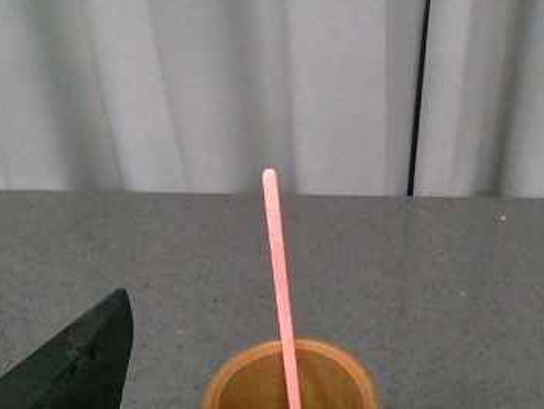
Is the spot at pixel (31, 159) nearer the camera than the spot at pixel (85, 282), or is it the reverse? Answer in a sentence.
I'd say the spot at pixel (85, 282).

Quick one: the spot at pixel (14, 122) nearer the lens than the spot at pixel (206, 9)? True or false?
false

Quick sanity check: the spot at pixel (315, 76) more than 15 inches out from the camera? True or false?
true

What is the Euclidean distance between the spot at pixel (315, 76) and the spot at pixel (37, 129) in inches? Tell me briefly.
Looks like 12.3 inches.

